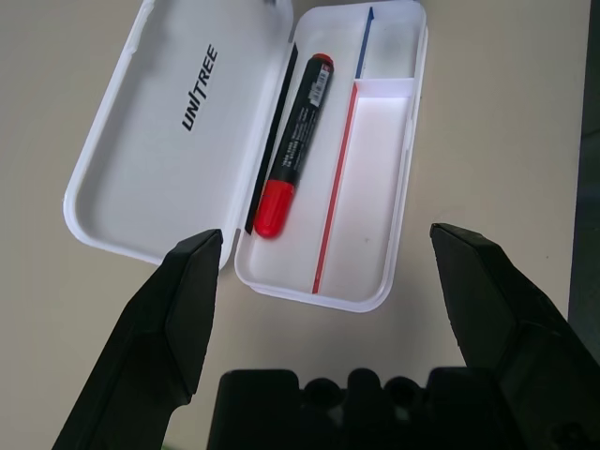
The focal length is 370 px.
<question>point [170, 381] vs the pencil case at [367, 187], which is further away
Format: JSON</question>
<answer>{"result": "pencil case at [367, 187]"}</answer>
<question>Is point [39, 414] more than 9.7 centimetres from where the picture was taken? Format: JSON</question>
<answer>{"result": true}</answer>
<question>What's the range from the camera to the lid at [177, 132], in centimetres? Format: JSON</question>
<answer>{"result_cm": 19.0}</answer>
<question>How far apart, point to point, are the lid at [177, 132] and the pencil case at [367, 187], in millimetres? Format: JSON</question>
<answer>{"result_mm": 111}</answer>
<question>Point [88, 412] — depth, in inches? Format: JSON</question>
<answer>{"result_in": 2.5}</answer>
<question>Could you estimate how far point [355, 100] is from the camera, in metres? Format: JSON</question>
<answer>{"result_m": 0.243}</answer>
